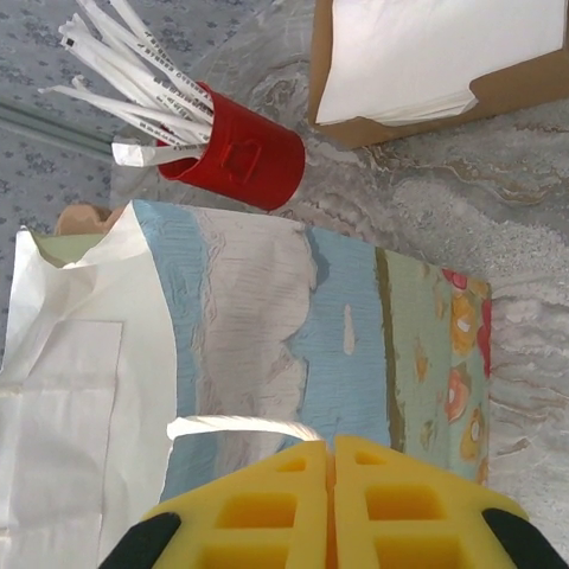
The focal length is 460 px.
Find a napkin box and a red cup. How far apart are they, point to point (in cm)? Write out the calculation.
Napkin box: at (556, 76), depth ≈ 29.2 cm
Red cup: at (250, 162), depth ≈ 43.2 cm
Gap across the image ≈ 21.7 cm
Depth gap = 43.2 − 29.2 = 14.0 cm
Total distance = √(gap across the image² + depth gap²) = √(21.7² + 14.0²) = 25.8 cm
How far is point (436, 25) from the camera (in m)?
0.342
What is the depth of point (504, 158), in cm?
33.9
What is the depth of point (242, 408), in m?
0.141
